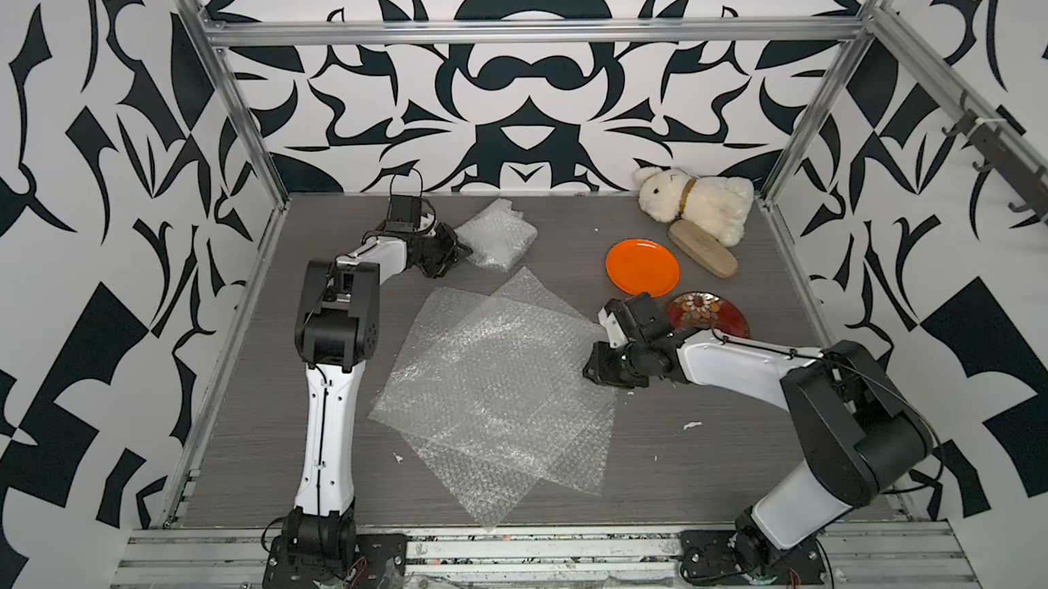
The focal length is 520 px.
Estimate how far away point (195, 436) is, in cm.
92.4
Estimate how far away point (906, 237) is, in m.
0.860
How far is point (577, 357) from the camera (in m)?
0.952
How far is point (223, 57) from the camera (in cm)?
98.1
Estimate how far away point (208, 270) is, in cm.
100.0
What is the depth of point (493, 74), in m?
1.031
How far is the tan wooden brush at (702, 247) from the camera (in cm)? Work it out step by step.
Edge pixels: (668, 224), (737, 270)
True size ≈ 16.9 cm
Apparent size = √((737 - 668)² + (270 - 224)²) = 83 px
Distance = focal length × true size / apparent size = 520 × 16.9 / 83 = 105.9 cm
